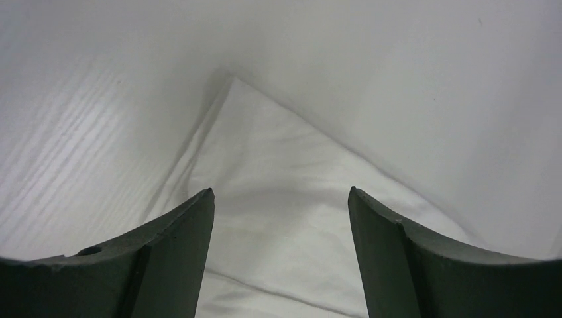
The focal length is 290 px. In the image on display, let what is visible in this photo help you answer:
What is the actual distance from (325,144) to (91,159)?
0.614 ft

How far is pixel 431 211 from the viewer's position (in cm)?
35.8

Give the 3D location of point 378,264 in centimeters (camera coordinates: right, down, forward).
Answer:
(3.3, 3.7, 10.3)

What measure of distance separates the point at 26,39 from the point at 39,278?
19.1 centimetres

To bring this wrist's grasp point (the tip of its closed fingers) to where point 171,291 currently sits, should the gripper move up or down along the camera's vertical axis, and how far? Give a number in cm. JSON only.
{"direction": "down", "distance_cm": 2.3}

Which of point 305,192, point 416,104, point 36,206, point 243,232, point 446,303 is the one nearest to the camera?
point 446,303

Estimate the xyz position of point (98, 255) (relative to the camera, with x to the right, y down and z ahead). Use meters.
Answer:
(-0.044, 0.022, 0.067)

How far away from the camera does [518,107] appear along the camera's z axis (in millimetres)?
404

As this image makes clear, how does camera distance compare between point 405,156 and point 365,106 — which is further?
point 405,156

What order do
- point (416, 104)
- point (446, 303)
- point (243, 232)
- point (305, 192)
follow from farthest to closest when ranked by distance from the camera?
point (416, 104)
point (305, 192)
point (243, 232)
point (446, 303)

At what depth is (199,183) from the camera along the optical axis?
227mm

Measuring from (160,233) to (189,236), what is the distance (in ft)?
0.07

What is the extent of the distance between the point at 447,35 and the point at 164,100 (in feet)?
1.00

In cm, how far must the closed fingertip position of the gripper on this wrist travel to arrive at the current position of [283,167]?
10.8

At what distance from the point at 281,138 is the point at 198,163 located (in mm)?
74

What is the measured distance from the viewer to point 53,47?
174 millimetres

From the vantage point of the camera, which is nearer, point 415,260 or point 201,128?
point 415,260

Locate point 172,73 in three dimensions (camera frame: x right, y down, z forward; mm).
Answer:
(-81, -62, 205)

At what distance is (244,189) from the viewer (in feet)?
0.80

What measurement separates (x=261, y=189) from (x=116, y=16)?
163 millimetres

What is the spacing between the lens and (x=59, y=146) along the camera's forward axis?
184 mm

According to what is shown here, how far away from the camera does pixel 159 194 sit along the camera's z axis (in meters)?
0.22

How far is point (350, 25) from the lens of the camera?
261mm

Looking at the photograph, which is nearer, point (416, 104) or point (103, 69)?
point (103, 69)

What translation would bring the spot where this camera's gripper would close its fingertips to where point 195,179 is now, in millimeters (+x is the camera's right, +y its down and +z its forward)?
(-69, -4, 76)

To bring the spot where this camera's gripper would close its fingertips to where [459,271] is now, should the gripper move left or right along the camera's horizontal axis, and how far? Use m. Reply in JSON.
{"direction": "right", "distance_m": 0.036}

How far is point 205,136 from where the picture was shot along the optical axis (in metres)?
0.22
